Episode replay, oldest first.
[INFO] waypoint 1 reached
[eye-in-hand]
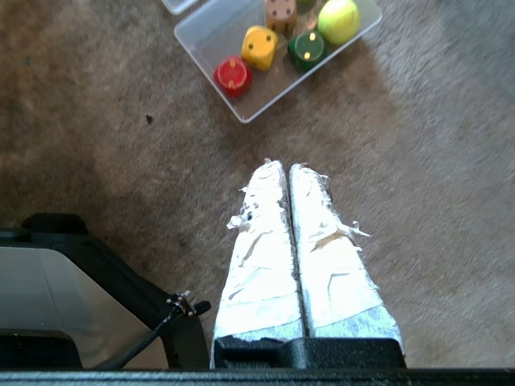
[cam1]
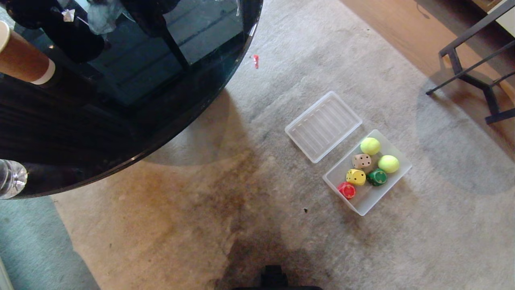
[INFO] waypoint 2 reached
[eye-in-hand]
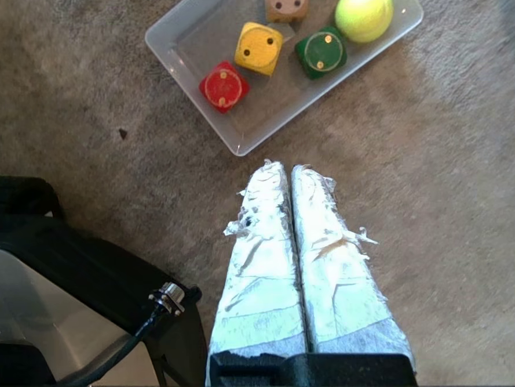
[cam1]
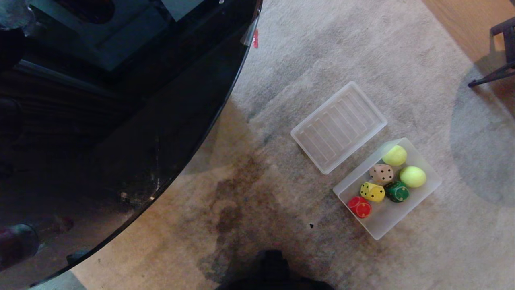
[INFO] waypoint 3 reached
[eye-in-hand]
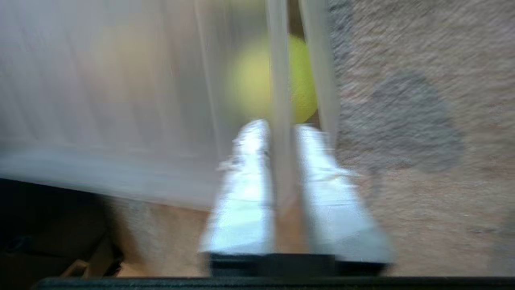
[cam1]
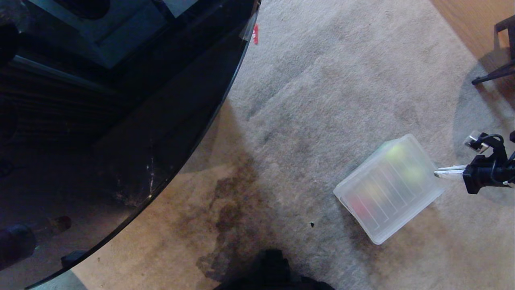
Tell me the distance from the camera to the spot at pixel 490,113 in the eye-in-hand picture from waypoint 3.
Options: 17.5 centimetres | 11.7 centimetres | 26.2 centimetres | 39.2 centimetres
17.5 centimetres
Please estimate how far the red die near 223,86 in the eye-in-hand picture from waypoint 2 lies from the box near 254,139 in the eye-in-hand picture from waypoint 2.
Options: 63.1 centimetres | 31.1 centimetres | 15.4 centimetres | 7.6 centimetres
7.6 centimetres
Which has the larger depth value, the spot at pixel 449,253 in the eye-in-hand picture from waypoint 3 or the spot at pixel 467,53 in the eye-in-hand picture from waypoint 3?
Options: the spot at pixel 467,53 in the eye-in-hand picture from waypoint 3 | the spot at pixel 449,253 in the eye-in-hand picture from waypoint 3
the spot at pixel 449,253 in the eye-in-hand picture from waypoint 3
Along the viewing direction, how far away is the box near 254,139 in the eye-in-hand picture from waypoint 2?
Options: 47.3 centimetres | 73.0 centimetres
47.3 centimetres
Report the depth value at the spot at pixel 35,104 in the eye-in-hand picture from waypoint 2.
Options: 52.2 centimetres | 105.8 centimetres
52.2 centimetres
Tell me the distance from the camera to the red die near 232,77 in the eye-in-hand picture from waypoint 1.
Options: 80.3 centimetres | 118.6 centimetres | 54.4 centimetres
54.4 centimetres
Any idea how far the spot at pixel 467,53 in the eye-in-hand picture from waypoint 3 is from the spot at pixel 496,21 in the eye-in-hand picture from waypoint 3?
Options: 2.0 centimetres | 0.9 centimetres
2.0 centimetres
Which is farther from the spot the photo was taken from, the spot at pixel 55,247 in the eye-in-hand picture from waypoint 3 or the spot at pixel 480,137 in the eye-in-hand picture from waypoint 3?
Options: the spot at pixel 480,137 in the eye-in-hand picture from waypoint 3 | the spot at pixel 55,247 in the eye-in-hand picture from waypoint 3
the spot at pixel 55,247 in the eye-in-hand picture from waypoint 3
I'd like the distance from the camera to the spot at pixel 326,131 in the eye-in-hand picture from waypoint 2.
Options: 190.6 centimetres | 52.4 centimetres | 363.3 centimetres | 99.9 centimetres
52.4 centimetres
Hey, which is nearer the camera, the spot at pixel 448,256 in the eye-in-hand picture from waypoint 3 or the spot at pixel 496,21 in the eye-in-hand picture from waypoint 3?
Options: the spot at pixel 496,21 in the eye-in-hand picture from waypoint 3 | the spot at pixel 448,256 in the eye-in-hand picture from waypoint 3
the spot at pixel 496,21 in the eye-in-hand picture from waypoint 3
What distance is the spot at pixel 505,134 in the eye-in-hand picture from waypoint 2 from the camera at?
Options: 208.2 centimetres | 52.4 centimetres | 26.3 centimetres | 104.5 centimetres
52.4 centimetres
